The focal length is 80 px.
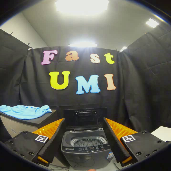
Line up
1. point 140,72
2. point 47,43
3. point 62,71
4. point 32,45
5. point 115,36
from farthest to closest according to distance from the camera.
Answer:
point 47,43 > point 115,36 > point 32,45 > point 62,71 > point 140,72

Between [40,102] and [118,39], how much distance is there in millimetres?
3190

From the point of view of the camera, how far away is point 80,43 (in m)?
2.632

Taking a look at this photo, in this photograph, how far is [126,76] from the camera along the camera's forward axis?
1.164 m

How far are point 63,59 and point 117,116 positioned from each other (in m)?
1.407

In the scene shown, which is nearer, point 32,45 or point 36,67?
point 36,67

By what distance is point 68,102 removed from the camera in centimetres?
107.5

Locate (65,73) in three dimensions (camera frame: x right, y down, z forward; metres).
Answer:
(-0.319, -0.216, 1.169)

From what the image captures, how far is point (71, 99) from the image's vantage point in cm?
109.0

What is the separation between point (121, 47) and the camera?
2.737 metres

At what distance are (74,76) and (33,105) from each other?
804 millimetres

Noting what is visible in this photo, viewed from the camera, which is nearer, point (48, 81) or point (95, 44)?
point (48, 81)

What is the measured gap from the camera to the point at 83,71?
120.6 cm

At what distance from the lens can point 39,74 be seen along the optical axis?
1.061 m

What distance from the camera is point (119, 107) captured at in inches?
44.59

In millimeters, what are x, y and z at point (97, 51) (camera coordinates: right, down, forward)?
(240, -765, 1372)

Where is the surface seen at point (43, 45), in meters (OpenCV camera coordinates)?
(-1.506, -1.666, 2.179)

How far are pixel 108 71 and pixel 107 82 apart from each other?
251 millimetres

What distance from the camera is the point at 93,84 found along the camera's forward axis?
3.789 feet

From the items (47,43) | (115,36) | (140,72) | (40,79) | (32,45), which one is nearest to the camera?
(140,72)

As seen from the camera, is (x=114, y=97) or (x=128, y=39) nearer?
(x=114, y=97)

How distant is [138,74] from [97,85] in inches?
25.64

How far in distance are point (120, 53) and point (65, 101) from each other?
1498 millimetres
